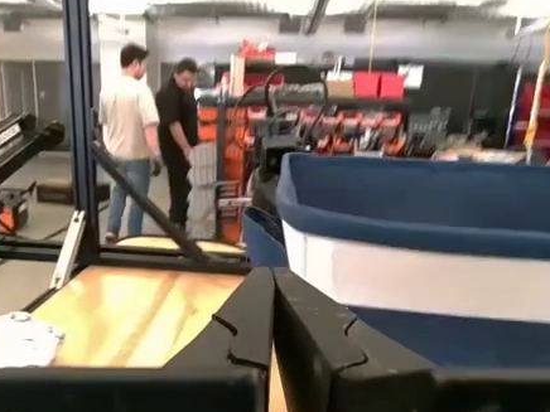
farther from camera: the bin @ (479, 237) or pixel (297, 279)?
the bin @ (479, 237)
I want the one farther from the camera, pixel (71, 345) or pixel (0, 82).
pixel (0, 82)
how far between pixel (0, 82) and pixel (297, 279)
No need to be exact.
563 cm
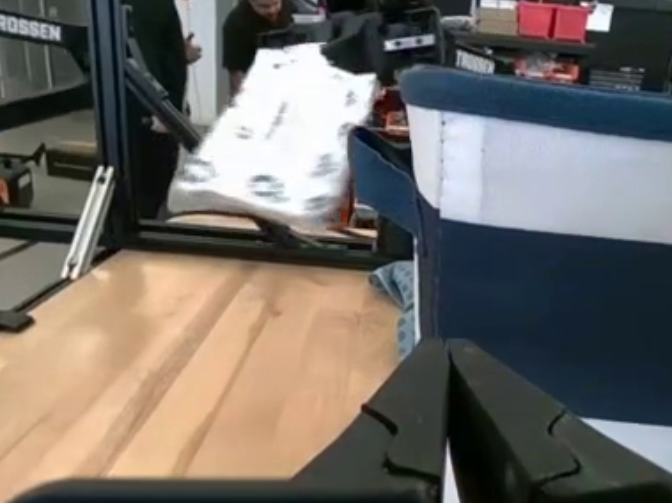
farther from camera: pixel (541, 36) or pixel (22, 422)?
pixel (541, 36)
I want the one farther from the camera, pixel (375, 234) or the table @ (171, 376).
pixel (375, 234)
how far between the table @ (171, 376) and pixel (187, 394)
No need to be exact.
3 cm
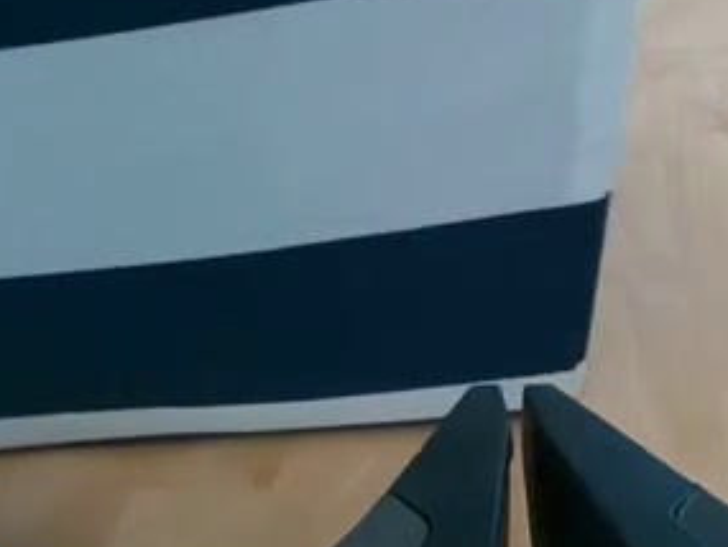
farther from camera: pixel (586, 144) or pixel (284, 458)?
pixel (284, 458)
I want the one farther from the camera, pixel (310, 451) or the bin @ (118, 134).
pixel (310, 451)
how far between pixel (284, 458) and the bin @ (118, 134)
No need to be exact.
14 cm
